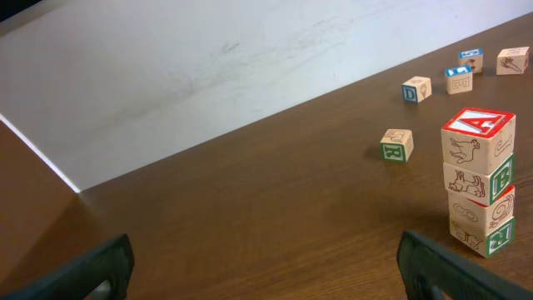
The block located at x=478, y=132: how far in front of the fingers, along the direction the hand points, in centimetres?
8.8cm
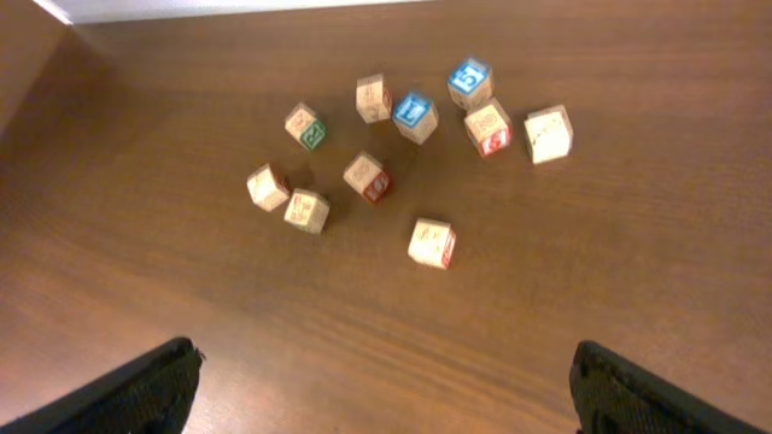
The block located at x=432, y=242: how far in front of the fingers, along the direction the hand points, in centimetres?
22.3cm
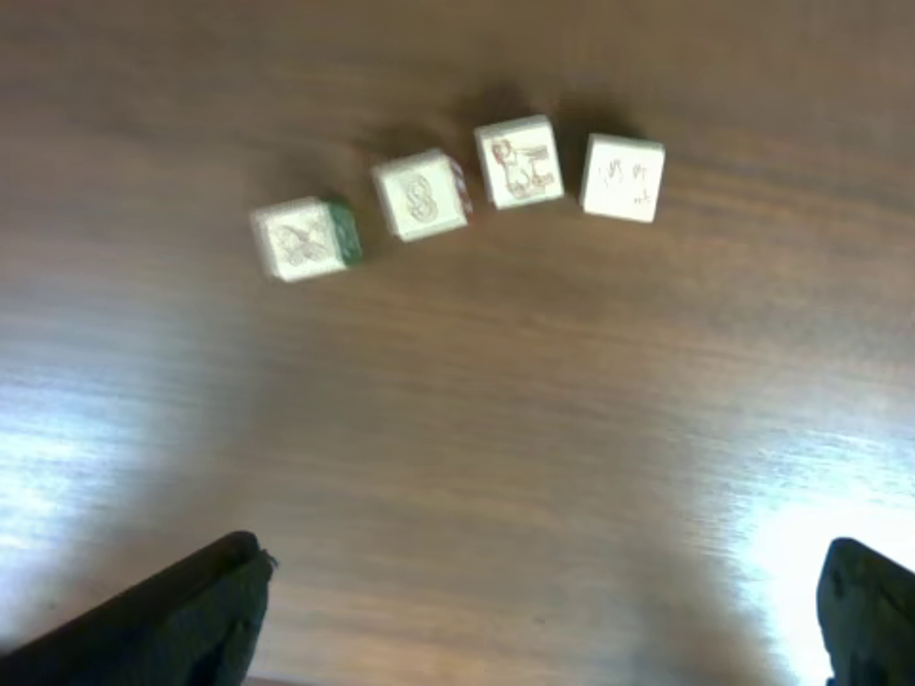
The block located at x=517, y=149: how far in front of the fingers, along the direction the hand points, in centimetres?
19.8cm
